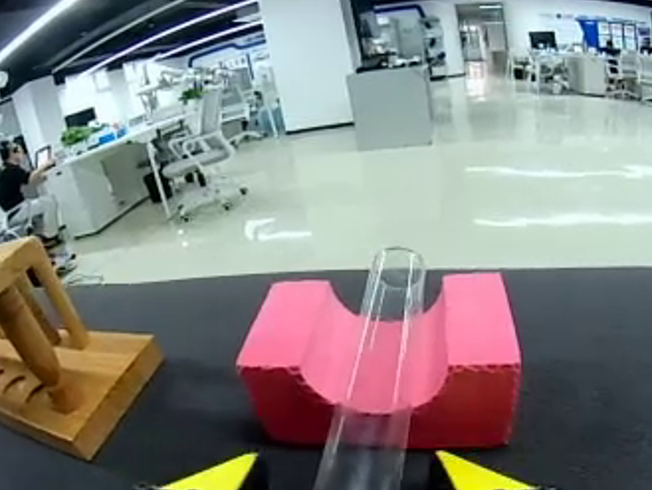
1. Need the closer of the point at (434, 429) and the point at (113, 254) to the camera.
point at (434, 429)
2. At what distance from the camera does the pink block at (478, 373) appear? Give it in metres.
0.10
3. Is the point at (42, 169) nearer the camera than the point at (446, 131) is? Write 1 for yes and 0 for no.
1
